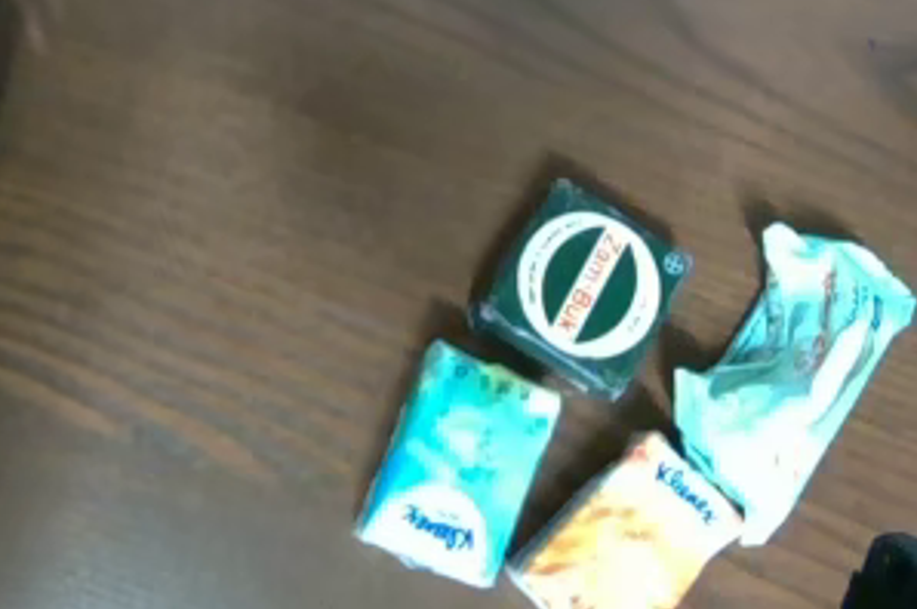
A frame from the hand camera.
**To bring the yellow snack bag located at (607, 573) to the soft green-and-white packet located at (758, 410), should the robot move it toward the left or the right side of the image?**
Right.

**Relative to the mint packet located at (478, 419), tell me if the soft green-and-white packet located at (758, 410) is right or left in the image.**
Right.

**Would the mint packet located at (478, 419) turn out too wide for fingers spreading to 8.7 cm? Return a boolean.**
False

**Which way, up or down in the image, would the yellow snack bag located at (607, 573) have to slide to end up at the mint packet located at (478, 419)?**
Up.

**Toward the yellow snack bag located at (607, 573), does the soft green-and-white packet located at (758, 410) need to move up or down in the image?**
Down.

